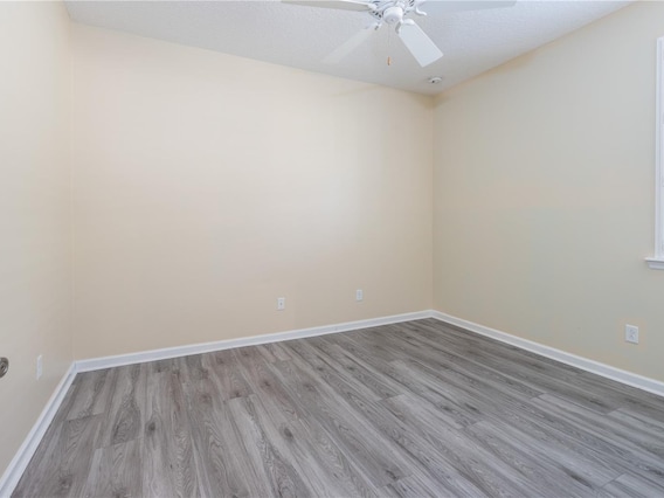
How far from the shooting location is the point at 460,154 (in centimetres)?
373

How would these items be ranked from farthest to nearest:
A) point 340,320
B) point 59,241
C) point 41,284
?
1. point 340,320
2. point 59,241
3. point 41,284

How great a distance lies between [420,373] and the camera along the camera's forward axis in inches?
102

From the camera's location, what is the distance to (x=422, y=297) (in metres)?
4.12

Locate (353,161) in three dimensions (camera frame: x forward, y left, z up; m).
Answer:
(3.64, -0.24, 0.96)

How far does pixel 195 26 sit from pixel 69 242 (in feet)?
6.36

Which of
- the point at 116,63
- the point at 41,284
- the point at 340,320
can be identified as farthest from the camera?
the point at 340,320

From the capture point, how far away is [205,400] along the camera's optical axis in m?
2.19

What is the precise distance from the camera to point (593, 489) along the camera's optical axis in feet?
4.79

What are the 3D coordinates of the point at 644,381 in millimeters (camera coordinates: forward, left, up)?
(2333, -2200, -934)

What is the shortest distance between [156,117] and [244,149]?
0.76 meters

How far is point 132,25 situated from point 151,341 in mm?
2567

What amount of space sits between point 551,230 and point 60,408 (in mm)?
3911

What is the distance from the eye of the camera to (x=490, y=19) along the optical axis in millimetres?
2490

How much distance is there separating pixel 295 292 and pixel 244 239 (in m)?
0.76

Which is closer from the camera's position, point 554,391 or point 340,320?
point 554,391

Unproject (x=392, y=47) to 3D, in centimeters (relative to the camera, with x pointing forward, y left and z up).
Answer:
(289, -53, 177)

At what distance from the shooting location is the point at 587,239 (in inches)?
104

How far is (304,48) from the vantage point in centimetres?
291

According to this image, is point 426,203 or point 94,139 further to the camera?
point 426,203

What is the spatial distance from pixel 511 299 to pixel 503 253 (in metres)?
0.46

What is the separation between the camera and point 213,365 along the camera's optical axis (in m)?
2.74

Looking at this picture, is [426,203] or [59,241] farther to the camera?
[426,203]
